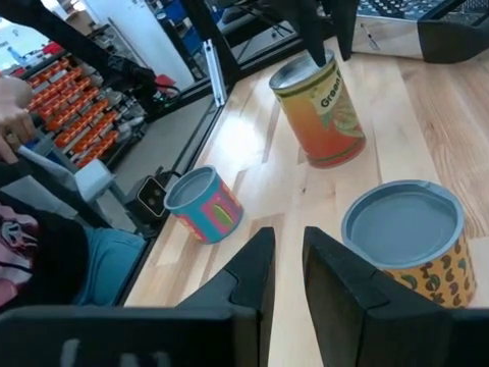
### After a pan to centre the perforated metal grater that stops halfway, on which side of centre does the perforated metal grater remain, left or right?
Right

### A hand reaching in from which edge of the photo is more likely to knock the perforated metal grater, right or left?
Right

